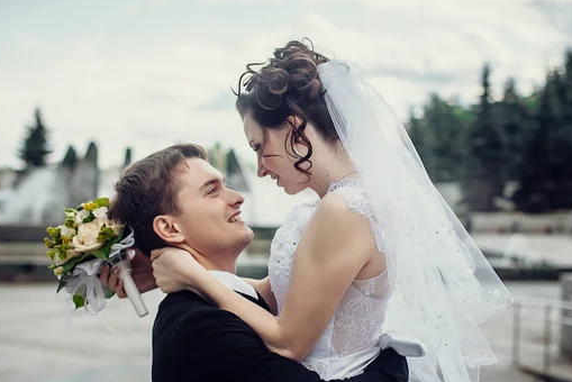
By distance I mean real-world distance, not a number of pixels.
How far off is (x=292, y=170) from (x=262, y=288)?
0.53 metres

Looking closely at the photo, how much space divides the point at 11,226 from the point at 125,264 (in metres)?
18.3

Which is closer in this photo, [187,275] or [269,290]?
[187,275]

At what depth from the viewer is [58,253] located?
94.1 inches

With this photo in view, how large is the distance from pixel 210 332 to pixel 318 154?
0.64 meters

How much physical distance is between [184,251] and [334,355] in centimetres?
51

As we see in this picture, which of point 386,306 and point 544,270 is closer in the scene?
point 386,306

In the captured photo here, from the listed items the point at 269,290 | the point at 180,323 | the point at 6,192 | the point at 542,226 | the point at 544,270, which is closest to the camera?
the point at 180,323

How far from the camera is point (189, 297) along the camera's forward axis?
2.16m

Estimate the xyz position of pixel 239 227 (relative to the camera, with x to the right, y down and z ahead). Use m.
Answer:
(-0.14, 0.11, 2.40)

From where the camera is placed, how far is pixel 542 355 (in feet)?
29.7

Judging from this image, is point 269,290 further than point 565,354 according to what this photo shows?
No

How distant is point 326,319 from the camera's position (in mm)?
2098

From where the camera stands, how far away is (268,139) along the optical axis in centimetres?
229

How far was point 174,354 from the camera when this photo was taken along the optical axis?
2037 millimetres

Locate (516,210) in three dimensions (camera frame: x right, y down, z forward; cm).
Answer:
(1258, 108, 4441)

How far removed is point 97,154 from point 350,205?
24599 millimetres

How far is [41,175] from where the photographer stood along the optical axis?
27871 mm

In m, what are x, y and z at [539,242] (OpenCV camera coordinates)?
(10.50, 2.12, 33.61)

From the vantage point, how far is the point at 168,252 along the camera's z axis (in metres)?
2.24

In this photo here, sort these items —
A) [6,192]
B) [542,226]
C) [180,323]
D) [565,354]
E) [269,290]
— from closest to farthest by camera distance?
[180,323] → [269,290] → [565,354] → [6,192] → [542,226]

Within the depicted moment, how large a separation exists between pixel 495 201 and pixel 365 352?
45.0m

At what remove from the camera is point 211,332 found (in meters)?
2.01
